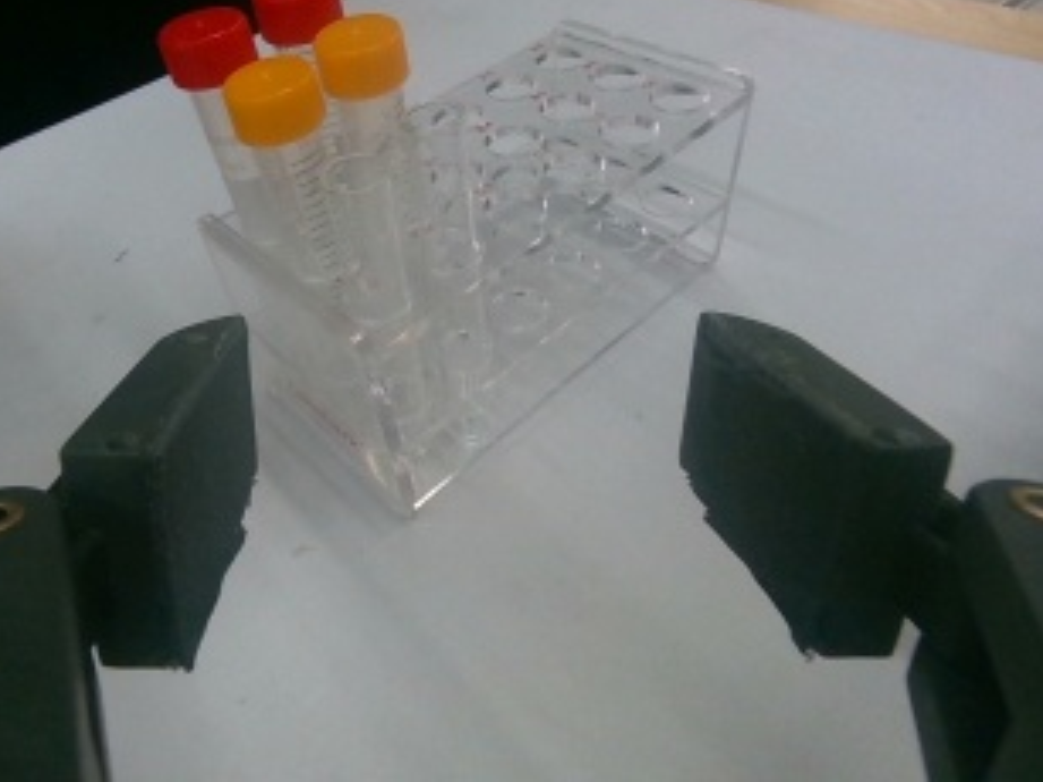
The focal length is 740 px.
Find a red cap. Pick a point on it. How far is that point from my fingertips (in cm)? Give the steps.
Where the fingertips would meet: pixel (475, 417), depth ≈ 11.2 cm
Red cap: pixel (205, 39), depth ≈ 16.2 cm
Forward = object depth − fingertip depth = 16.2 − 11.2 = 5.0 cm
Right of the fingertips ≈ -5.5 cm
Down from the fingertips ≈ -8.0 cm
Total distance = √(forward² + right² + down²) = √(5.0² + (-5.5)² + (-8.0)²) = 10.9 cm
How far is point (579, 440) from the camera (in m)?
0.231
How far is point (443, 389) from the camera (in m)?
0.201
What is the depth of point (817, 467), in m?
0.071
